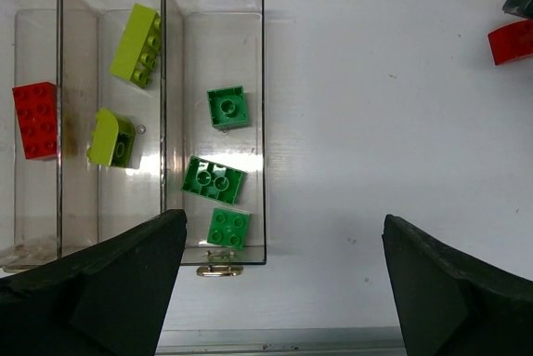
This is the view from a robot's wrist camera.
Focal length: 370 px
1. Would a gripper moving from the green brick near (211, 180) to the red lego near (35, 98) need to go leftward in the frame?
yes
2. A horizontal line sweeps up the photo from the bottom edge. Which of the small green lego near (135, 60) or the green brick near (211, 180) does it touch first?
the green brick
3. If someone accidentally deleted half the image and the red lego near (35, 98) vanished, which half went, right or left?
left
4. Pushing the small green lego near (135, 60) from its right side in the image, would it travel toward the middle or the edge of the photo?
the edge
